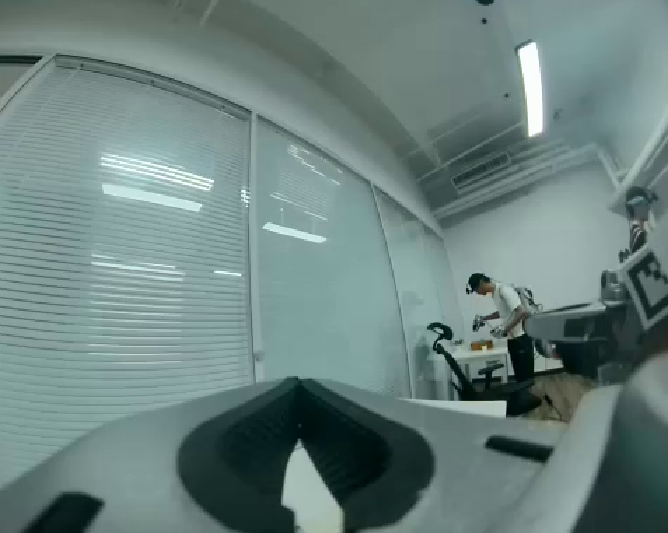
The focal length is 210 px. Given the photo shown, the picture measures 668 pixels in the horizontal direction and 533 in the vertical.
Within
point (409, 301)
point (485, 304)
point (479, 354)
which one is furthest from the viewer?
point (485, 304)

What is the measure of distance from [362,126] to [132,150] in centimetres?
216.9

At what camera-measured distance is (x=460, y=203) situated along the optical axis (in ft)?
9.50

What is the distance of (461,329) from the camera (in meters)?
2.69

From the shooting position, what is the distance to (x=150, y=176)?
509 mm

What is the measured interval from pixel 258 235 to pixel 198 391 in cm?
56.7

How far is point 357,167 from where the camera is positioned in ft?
5.22

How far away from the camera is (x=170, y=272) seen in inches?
19.74

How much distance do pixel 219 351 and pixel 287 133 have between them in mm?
1170

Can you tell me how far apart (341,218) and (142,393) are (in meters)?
1.16

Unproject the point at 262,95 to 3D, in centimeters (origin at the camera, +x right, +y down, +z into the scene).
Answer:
(-39.8, -104.7, 103.5)

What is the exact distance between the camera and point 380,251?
143.3 cm

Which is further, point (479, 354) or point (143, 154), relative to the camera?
point (479, 354)

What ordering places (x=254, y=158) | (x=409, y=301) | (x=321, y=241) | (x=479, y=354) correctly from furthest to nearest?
(x=479, y=354)
(x=409, y=301)
(x=321, y=241)
(x=254, y=158)

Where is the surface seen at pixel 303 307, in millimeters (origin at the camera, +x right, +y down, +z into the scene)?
(-121, 162, 822)

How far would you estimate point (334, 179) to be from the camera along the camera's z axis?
1277 mm

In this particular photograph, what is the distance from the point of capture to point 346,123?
177.0cm

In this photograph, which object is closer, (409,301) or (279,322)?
(279,322)

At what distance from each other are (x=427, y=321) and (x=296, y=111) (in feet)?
6.30

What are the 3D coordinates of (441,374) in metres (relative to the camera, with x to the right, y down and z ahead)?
(1.060, 1.018, 1.822)

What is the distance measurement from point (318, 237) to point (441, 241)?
2614 millimetres

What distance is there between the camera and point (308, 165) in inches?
44.68

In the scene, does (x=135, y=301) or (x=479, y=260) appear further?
(x=479, y=260)
